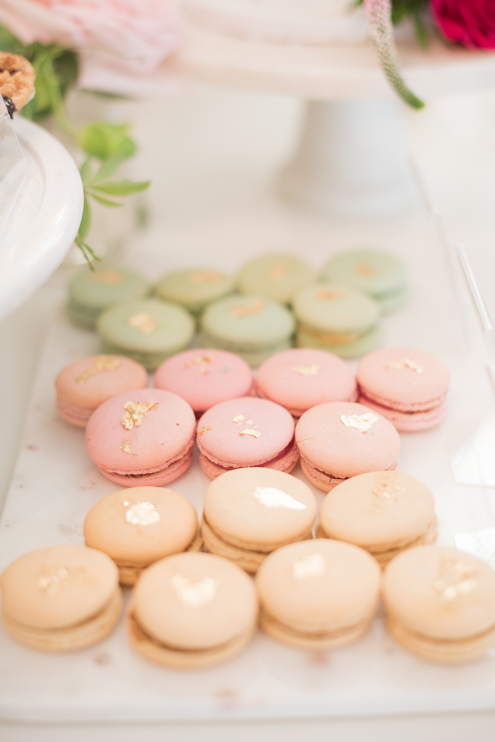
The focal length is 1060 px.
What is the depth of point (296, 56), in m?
0.518
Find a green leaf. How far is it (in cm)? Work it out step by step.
Location: (121, 187)
Endpoints: (92, 188), (148, 185)
Apparent span = √((148 - 92)² + (188 - 185)²) = 56 px
True span ≈ 2.5 cm
Depth = focal length × true span / apparent span = 1060 × 2.5 / 56 = 47.3 cm
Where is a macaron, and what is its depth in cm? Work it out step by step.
Location: (192, 610)
Endpoints: (127, 628), (255, 594)
Apparent span = √((255 - 127)² + (628 - 594)²) = 132 px
True span ≈ 4.7 cm
Depth = focal length × true span / apparent span = 1060 × 4.7 / 132 = 37.7 cm
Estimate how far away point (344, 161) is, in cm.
62.6
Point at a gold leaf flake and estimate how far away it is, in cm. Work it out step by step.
Location: (454, 578)
Endpoints: (440, 593), (467, 566)
Apparent span = √((467 - 440)² + (593 - 566)²) = 38 px
True span ≈ 1.4 cm
Depth = focal length × true span / apparent span = 1060 × 1.4 / 38 = 39.1 cm
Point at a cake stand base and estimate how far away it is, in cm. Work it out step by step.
Location: (350, 159)
Endpoints: (283, 170), (406, 154)
Apparent span = √((406 - 283)² + (170 - 154)²) = 124 px
True span ≈ 7.4 cm
Depth = focal length × true span / apparent span = 1060 × 7.4 / 124 = 63.3 cm
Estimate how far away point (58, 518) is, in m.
0.432
